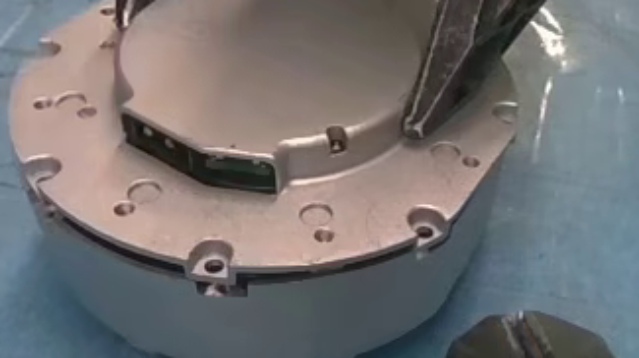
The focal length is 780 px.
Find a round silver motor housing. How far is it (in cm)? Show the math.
Location: (240, 207)
Edges: (20, 167), (496, 167)
Apparent span = 496 − 20 = 476 px
True span ≈ 8.0 cm
Depth = focal length × true span ÷ apparent span = 780 × 8.0 ÷ 476 = 13.1 cm
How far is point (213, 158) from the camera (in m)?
0.12
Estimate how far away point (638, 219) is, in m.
0.19
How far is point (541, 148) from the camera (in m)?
0.20
